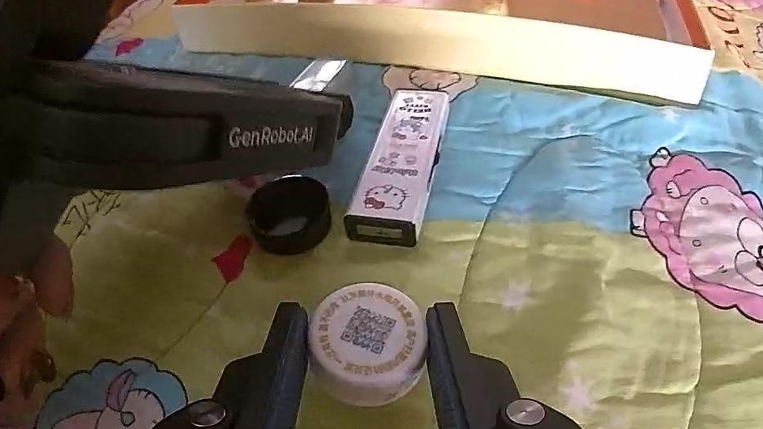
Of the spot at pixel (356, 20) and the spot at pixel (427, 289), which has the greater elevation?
The one that's higher is the spot at pixel (356, 20).

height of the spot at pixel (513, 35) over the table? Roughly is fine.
The spot at pixel (513, 35) is 25 mm above the table.

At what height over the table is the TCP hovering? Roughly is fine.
The fingertips are 18 mm off the table.

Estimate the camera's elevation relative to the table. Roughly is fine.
The camera is 134 mm above the table.

